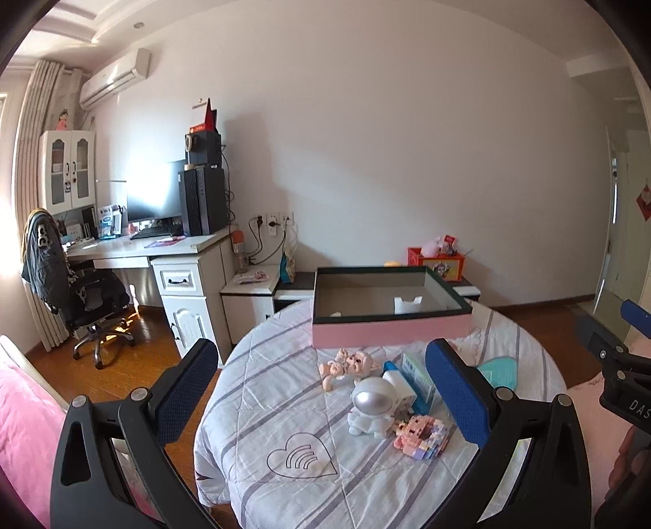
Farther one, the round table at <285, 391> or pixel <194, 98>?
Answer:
pixel <194, 98>
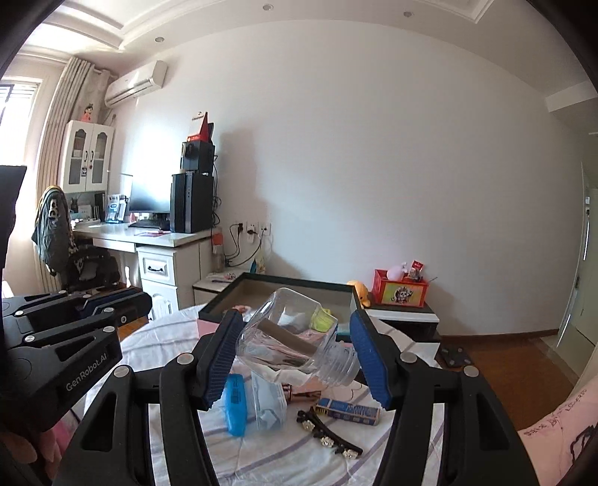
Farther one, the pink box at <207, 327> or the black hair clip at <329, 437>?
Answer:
the pink box
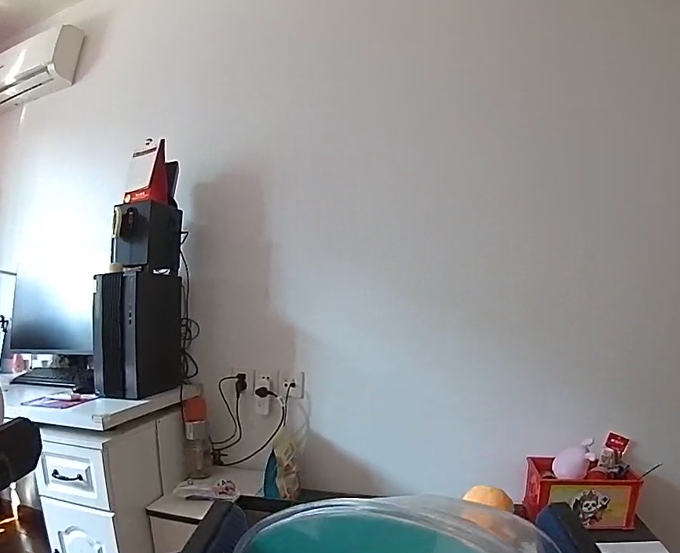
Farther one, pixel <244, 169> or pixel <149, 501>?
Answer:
pixel <244, 169>
